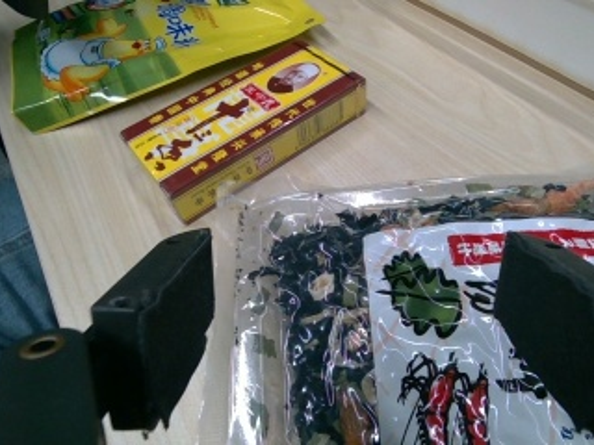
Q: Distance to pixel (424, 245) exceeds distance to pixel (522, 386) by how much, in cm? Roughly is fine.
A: 4cm
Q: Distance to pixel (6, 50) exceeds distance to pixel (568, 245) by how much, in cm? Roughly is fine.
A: 18cm
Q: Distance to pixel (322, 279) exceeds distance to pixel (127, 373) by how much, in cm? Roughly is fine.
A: 9cm
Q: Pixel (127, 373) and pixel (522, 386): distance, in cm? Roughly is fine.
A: 12cm
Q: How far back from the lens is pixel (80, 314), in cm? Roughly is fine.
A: 18cm
